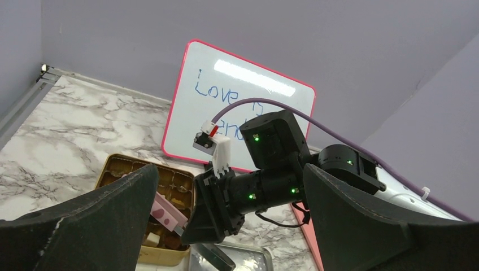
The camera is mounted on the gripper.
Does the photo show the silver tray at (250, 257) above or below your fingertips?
Below.
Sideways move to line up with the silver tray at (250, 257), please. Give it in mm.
Right: 26 millimetres.
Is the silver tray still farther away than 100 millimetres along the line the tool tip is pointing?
No.
